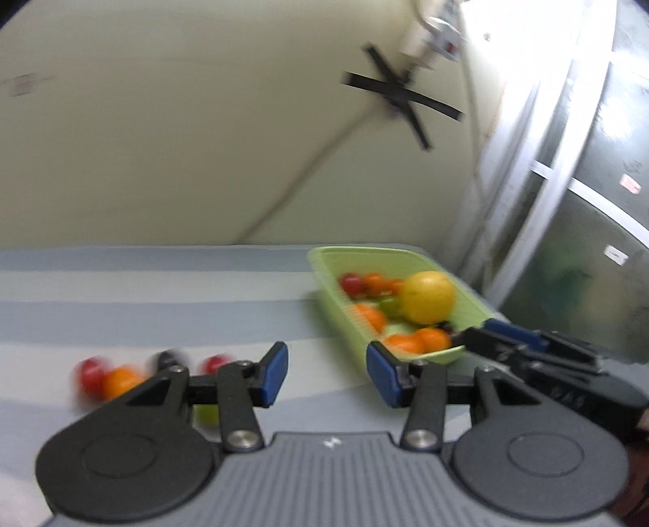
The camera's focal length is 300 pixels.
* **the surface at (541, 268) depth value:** 453 mm
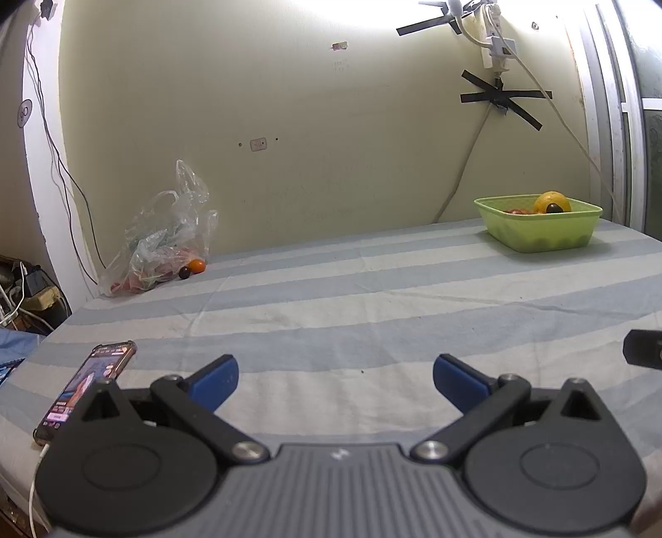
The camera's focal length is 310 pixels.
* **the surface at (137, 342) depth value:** 329 mm
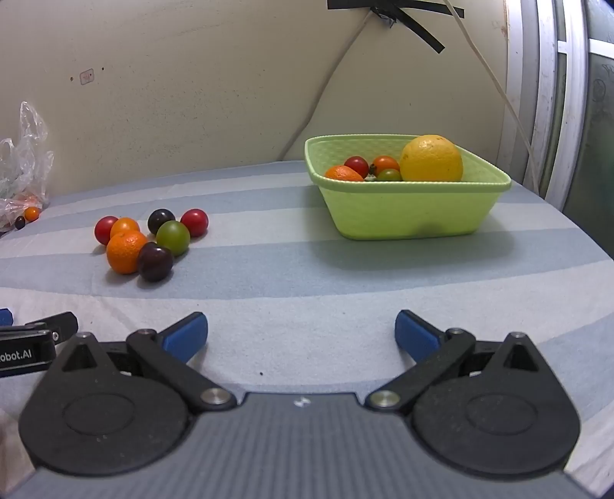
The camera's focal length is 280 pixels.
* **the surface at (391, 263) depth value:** 193 mm
